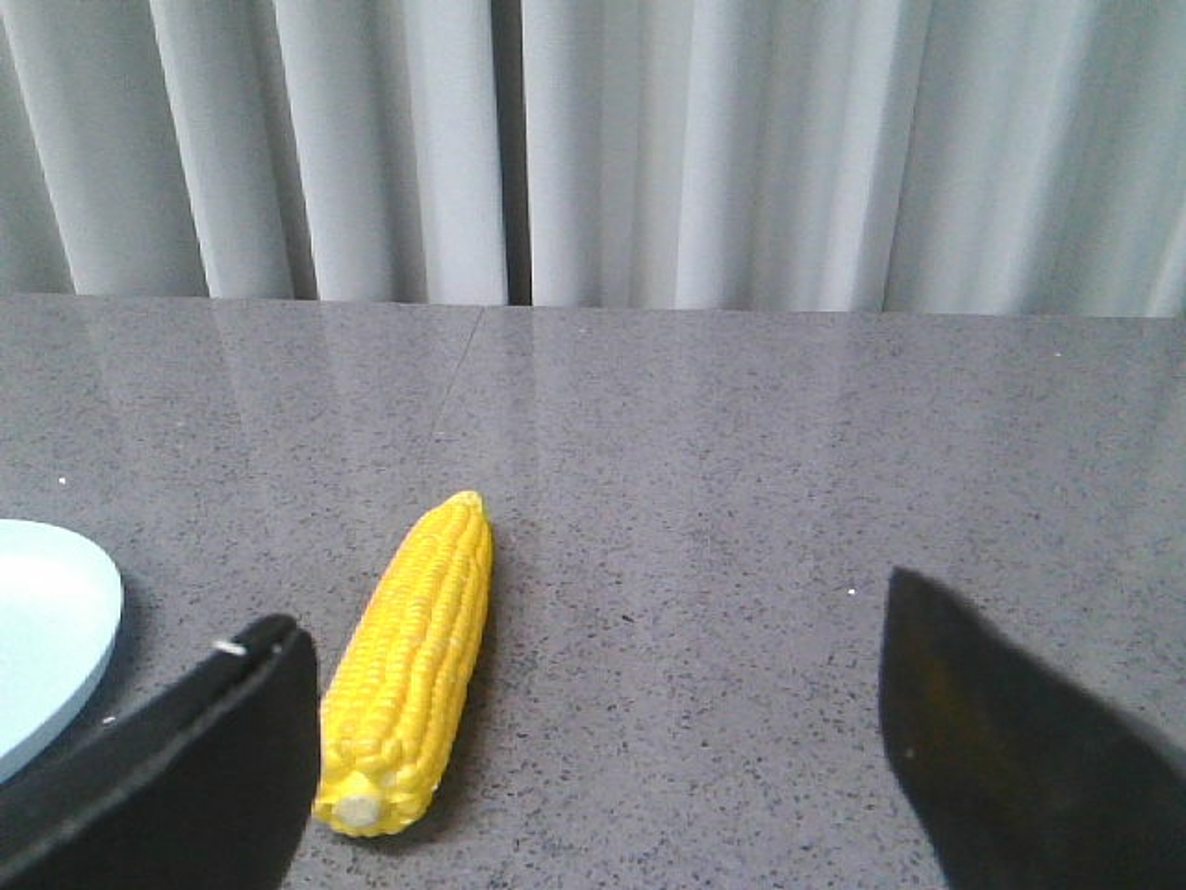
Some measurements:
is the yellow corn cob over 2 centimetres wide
yes

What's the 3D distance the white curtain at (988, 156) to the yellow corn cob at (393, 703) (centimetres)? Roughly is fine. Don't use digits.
fifty-eight centimetres

